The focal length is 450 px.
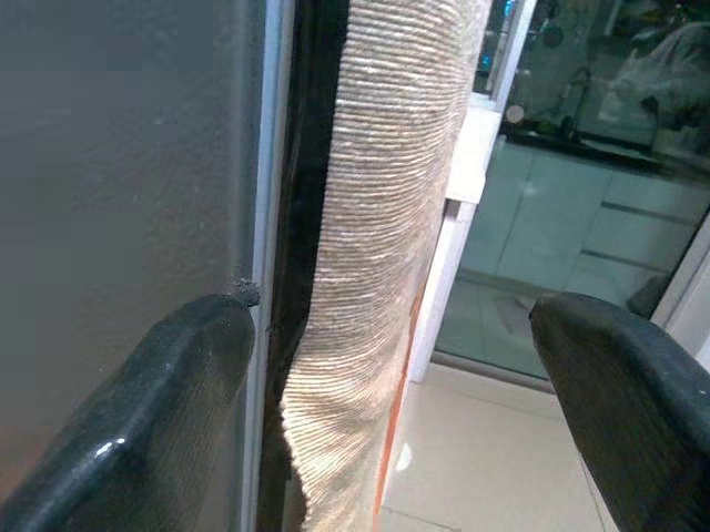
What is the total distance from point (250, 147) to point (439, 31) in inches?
1.77

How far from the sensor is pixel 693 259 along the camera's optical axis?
1.016m

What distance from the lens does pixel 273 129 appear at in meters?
0.089

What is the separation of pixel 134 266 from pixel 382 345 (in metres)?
0.069

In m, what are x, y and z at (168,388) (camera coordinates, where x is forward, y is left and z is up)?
(0.063, 0.027, -0.016)

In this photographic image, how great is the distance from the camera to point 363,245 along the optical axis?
101 millimetres

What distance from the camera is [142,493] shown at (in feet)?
0.192

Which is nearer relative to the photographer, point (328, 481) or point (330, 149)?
point (330, 149)

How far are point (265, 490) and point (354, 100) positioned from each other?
116 mm

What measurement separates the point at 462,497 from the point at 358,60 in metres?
1.062

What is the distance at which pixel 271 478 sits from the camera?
0.438 feet

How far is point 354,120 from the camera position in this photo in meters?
0.086

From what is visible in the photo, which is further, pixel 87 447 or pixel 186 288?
pixel 186 288

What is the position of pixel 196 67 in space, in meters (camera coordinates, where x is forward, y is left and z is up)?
(0.089, 0.033, 0.041)

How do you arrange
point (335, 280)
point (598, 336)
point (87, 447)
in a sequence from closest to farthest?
point (87, 447)
point (598, 336)
point (335, 280)

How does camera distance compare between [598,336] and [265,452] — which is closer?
[598,336]

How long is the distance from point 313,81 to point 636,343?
70mm

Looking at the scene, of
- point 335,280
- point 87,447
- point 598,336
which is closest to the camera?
point 87,447

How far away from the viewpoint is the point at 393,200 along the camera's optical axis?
99 mm

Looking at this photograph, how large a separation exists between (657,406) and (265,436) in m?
0.095

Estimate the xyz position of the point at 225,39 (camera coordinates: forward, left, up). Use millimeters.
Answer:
(85, 26, 45)

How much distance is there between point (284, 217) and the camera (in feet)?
0.310

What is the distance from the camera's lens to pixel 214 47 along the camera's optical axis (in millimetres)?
86
